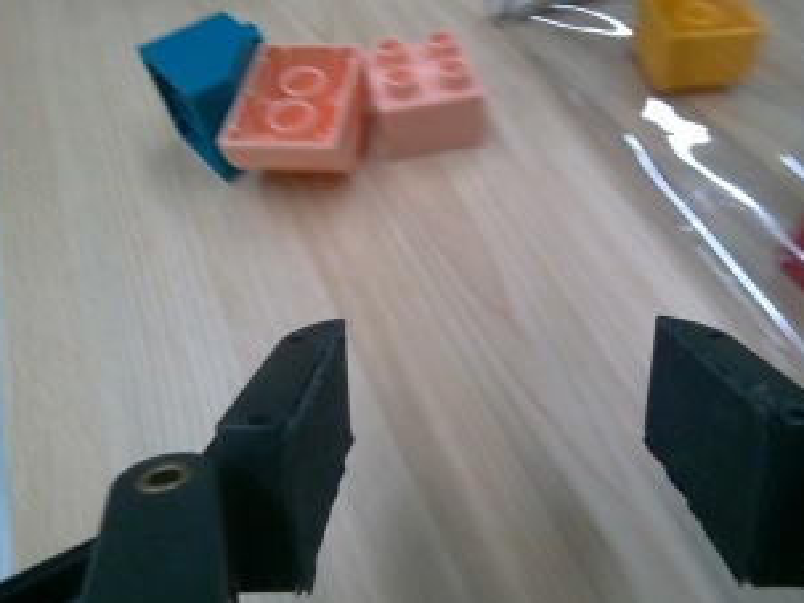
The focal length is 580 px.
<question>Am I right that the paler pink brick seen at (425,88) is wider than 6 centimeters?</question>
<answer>nope</answer>
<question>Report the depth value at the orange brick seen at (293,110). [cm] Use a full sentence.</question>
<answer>In camera coordinates, the orange brick seen at (293,110) has a depth of 16.6 centimeters.</answer>
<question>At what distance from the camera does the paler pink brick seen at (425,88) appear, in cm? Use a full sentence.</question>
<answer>In this image, the depth of the paler pink brick seen at (425,88) is roughly 17.1 centimeters.</answer>
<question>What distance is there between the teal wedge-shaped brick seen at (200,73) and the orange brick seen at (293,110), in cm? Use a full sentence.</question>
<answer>The teal wedge-shaped brick seen at (200,73) and the orange brick seen at (293,110) sit about 2.6 centimeters from each other.</answer>
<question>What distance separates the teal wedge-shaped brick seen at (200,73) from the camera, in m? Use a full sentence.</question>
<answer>The teal wedge-shaped brick seen at (200,73) is at a depth of 0.159 meters.</answer>
